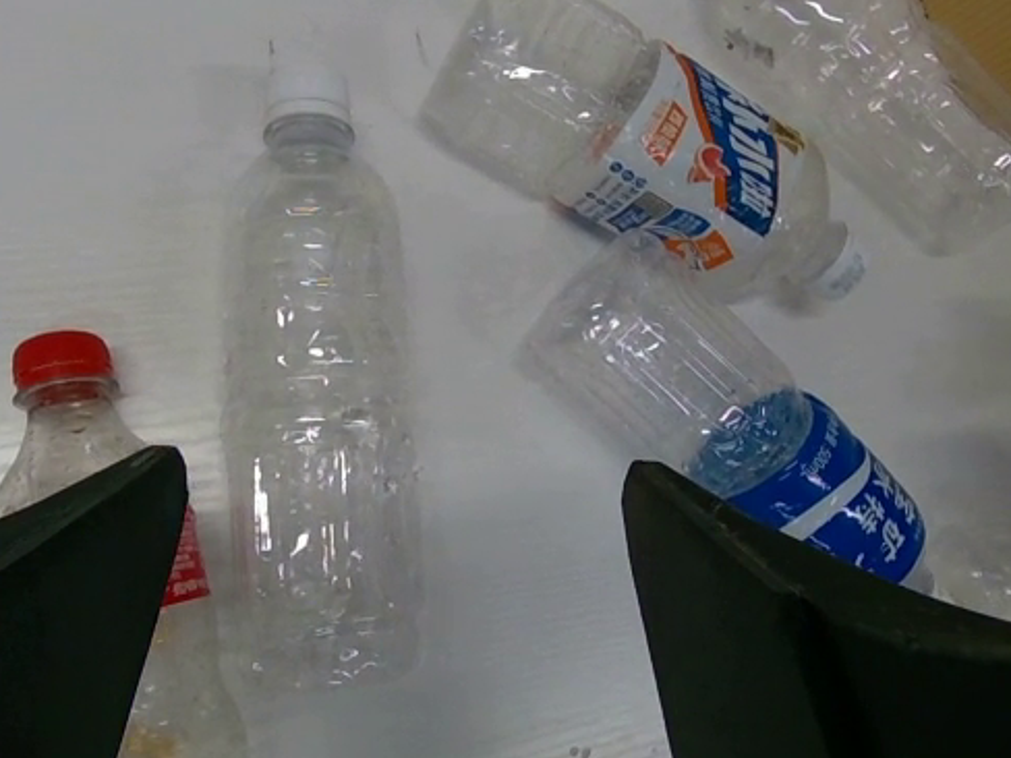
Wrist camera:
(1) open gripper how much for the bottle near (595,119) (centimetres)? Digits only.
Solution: 7.1
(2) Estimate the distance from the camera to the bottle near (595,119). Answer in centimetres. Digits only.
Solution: 29.9
